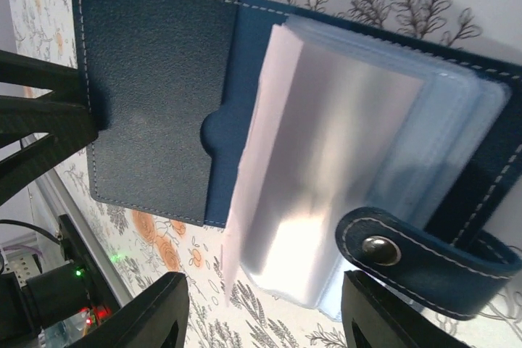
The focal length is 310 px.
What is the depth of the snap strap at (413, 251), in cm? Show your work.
Actual size ≈ 4.2 cm
Opposite edges: (340, 220), (500, 289)
Size in the image = √((500 - 340)² + (289 - 220)²) = 174 px
Distance = focal length × actual size / size in the image = 310 × 4.2 / 174 = 7.5 cm
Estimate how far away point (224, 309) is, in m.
0.20
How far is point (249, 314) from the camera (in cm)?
18.0
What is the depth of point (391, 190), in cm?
8.2
